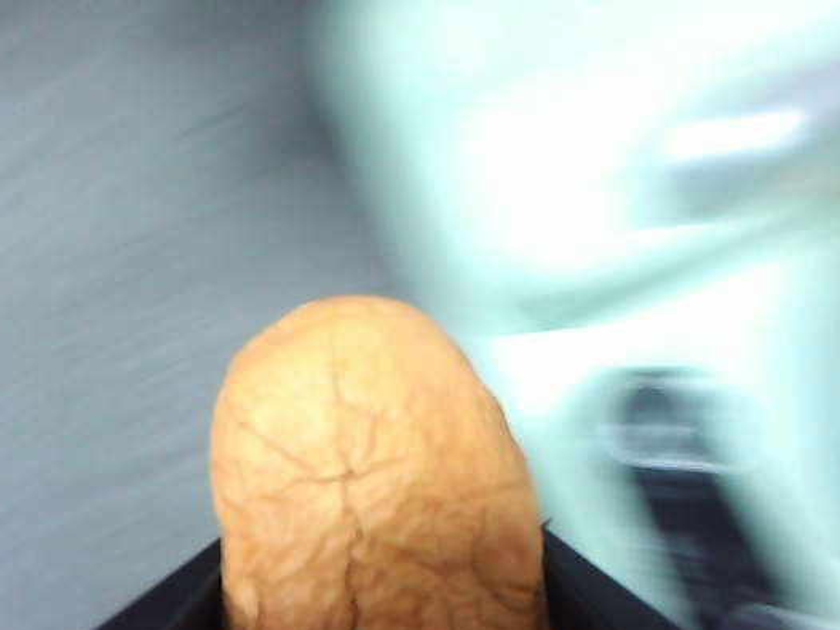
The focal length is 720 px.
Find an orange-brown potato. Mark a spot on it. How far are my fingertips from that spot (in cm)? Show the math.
Where the fingertips would meet: pixel (388, 554), depth ~ 12.3 cm
Orange-brown potato: pixel (376, 502), depth ~ 9.5 cm
Forward = object depth - fingertip depth = 9.5 - 12.3 = -2.8 cm
Right of the fingertips ~ -0.2 cm
Down from the fingertips ~ -1.3 cm
Straight-line distance = sqrt(forward**2 + right**2 + down**2) = sqrt((-2.8)**2 + (-0.2)**2 + (-1.3)**2) = 3.1 cm
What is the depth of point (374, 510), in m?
0.095
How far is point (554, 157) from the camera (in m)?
0.235
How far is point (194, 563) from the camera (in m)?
0.108
